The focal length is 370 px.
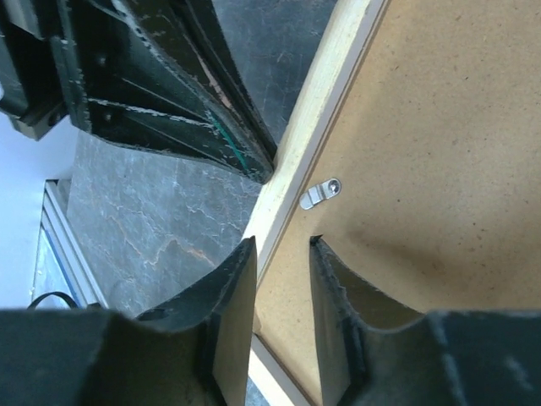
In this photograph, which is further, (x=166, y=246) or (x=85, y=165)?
(x=85, y=165)

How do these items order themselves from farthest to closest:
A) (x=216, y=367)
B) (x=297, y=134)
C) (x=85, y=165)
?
(x=85, y=165)
(x=297, y=134)
(x=216, y=367)

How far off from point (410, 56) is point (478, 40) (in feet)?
0.07

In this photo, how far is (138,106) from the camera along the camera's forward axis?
0.482 feet

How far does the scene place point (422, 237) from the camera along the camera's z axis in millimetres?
131

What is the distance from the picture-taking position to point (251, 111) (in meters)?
0.15

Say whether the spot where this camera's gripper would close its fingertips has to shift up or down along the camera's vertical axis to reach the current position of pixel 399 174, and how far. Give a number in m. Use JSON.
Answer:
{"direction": "up", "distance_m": 0.028}

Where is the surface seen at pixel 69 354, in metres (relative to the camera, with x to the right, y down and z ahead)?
(-0.017, 0.013, 0.032)

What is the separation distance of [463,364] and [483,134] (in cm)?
10.5

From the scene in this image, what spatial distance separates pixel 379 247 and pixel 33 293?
2.142ft

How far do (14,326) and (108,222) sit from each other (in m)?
0.36

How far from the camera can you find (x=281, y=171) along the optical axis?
0.545ft

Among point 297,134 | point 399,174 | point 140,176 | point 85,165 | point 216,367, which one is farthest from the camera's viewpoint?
point 85,165

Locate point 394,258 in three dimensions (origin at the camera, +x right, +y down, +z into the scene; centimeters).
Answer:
(4.8, 2.2, 14.0)

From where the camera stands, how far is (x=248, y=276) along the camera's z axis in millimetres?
114

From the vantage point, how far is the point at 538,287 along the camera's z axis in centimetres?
10.7

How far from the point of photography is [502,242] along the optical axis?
0.369 ft

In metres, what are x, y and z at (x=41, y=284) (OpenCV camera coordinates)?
(-0.347, 0.124, 0.566)

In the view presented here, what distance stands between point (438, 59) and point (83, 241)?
0.42 m

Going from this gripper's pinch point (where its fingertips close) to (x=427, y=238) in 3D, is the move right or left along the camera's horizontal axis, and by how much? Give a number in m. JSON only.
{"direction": "right", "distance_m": 0.052}

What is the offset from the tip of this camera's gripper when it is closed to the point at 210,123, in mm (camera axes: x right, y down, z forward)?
(-29, -50, 2)

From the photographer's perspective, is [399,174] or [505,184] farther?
[399,174]

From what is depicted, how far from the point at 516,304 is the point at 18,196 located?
0.58 meters

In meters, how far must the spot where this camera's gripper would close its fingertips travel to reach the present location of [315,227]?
0.02

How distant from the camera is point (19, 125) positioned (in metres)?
0.14

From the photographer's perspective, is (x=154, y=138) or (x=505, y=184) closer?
(x=505, y=184)

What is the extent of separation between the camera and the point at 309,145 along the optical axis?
0.16 m
